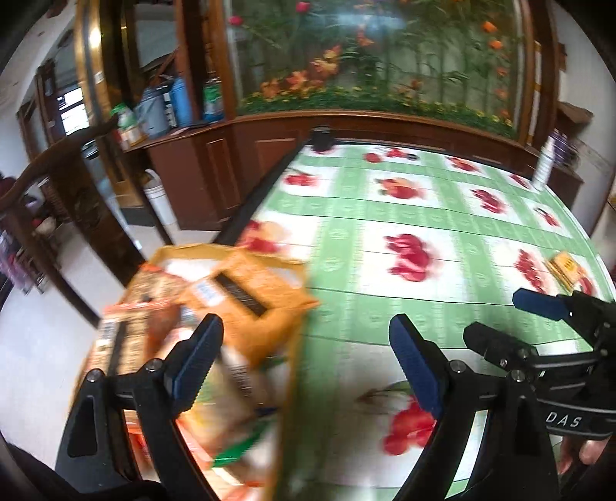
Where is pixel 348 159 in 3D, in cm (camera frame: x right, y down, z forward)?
(9.8, -21.8, 50.8)

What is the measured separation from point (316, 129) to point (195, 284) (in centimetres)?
49.7

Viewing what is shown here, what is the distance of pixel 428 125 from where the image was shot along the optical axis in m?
0.97

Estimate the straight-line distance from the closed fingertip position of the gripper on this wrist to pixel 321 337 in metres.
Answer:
0.10

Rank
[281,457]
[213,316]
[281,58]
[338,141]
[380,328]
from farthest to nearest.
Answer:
[281,58] → [338,141] → [380,328] → [281,457] → [213,316]

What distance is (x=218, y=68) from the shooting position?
3.028ft

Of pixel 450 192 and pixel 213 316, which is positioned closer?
pixel 213 316

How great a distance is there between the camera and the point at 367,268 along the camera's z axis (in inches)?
10.68

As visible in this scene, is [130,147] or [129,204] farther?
[129,204]

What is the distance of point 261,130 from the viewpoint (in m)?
1.17

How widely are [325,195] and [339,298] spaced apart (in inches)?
8.21

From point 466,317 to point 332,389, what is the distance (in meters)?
0.16

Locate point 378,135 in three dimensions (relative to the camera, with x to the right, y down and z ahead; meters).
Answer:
(0.376, -0.618, 1.076)

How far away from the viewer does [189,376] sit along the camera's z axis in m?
0.07

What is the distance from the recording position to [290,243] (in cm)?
31.2

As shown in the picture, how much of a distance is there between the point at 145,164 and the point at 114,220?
1.43m

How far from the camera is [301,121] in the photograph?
110.2 cm

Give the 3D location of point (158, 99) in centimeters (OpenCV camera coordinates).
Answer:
(-90.9, -95.9, 101.8)

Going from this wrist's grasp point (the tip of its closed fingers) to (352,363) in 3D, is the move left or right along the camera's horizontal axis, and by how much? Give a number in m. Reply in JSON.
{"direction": "right", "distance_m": 0.042}

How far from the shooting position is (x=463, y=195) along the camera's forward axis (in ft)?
1.25

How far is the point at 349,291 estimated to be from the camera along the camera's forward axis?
25.0 cm

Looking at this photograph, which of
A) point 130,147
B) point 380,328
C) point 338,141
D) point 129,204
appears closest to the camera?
point 380,328

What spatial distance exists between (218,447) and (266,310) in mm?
103

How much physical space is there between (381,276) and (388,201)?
0.17 meters

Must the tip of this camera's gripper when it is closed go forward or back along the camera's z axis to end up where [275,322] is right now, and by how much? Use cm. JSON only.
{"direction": "forward", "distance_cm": 2.9}

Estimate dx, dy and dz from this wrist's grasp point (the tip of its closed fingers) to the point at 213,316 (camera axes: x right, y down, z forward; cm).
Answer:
(-4.3, -0.6, -2.8)

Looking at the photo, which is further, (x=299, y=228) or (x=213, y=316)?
(x=299, y=228)
